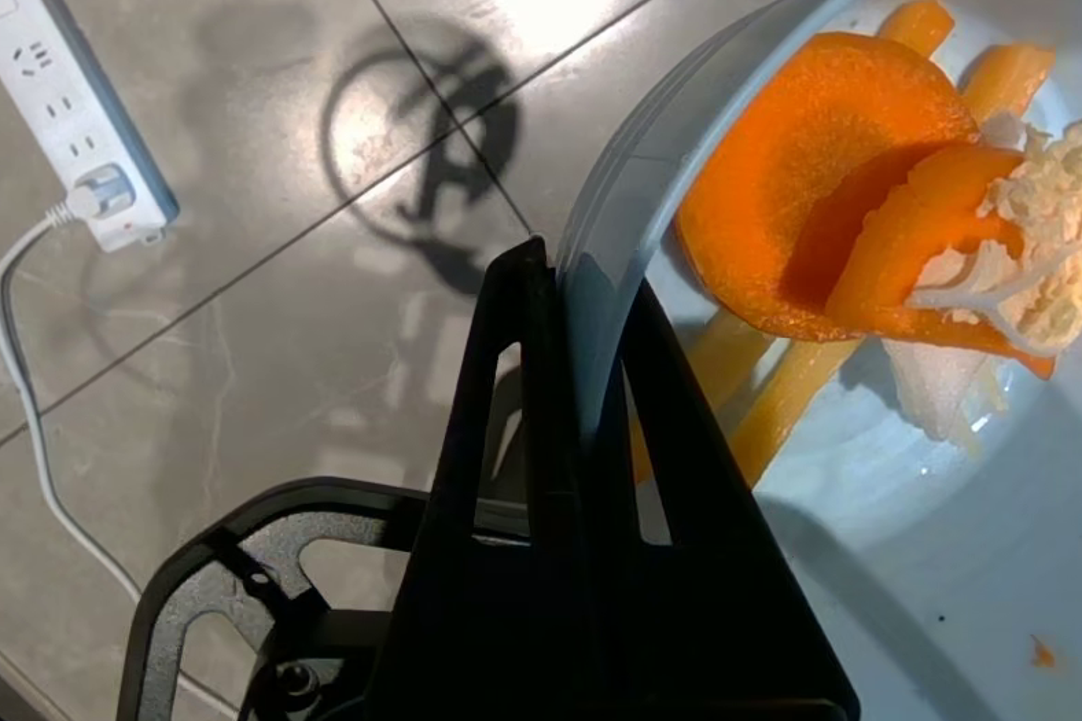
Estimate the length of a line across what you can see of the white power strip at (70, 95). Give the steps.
Actual span ≈ 6.2 cm
Edges: (26, 122), (103, 76)
Apparent span = √((103 − 26)² + (122 − 76)²) = 90 px
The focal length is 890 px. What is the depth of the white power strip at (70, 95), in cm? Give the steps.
Distance = focal length × actual span ÷ apparent span = 890 × 6.2 ÷ 90 = 61.3 cm
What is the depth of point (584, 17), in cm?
65.1
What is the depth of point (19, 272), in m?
0.691
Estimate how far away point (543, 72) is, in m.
0.662
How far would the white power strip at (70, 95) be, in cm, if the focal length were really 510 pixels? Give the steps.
Distance = focal length × actual span ÷ apparent span = 510 × 6.2 ÷ 90 = 35.1 cm
